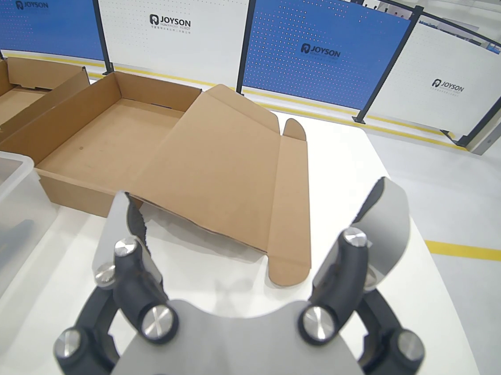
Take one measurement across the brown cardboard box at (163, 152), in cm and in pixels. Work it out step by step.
Actual size ≈ 48.4 cm
Opposite edges: (49, 110), (308, 206)
Size in the image = √((308 - 49)² + (206 - 110)²) = 276 px
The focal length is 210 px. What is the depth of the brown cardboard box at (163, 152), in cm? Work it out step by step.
Distance from the camera = focal length · actual size / size in the image = 210 · 48.4 / 276 = 36.8 cm
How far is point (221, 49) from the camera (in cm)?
213.2
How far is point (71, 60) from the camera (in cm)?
228.5
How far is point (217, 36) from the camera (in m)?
2.048
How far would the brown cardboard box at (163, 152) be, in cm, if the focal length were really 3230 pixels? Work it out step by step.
Distance from the camera = focal length · actual size / size in the image = 3230 · 48.4 / 276 = 566.4 cm
